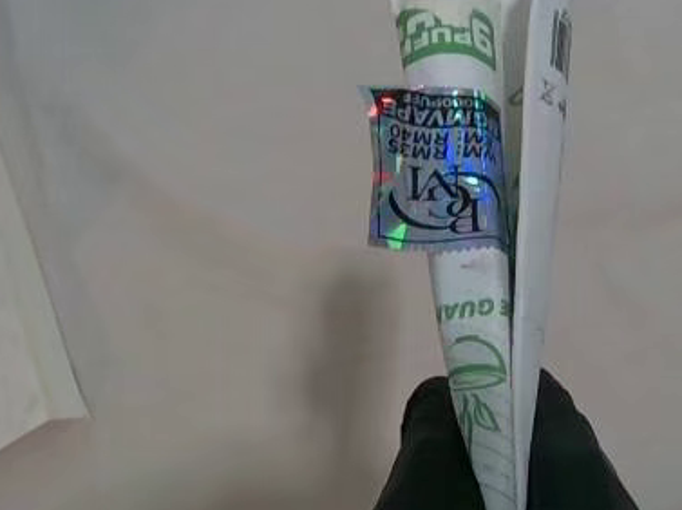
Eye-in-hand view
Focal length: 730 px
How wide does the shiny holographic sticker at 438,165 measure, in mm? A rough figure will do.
14

